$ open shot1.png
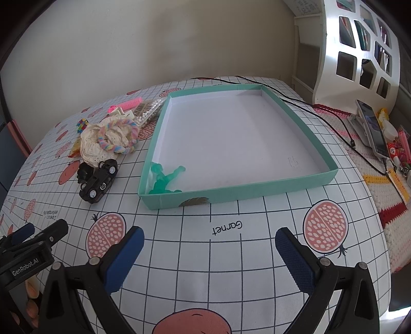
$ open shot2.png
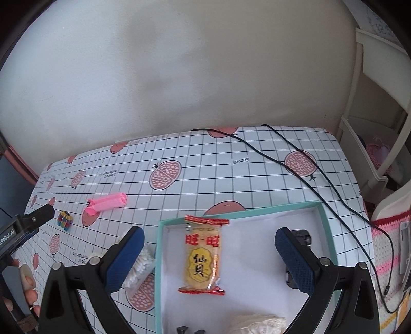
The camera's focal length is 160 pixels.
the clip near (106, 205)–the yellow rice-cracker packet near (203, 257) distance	221 millimetres
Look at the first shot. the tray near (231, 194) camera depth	156 millimetres
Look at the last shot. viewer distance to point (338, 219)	181 millimetres
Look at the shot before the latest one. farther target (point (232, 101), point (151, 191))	point (232, 101)
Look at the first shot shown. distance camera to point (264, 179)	180 millimetres
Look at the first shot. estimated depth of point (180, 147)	233 millimetres
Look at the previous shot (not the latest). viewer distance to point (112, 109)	363 millimetres
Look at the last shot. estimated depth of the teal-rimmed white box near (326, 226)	161 millimetres
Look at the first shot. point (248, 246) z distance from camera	136 millimetres
